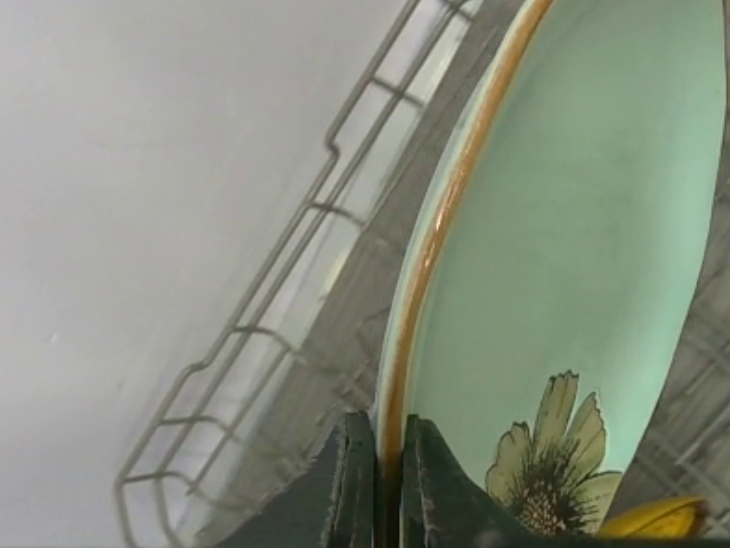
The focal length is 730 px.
The surface at 521,350 is at a depth of 19.5 centimeters.
The distance of the surface at 521,350 from the surface at 409,47 is about 35.3 centimeters.
Between the surface at 626,13 and the surface at 372,73, the one closer to the camera is the surface at 626,13.
Of the surface at 359,485 and the surface at 409,47, the one in front from the camera's view is the surface at 359,485.
The distance from the surface at 379,179 to the surface at 626,13 is 35.9 centimeters.
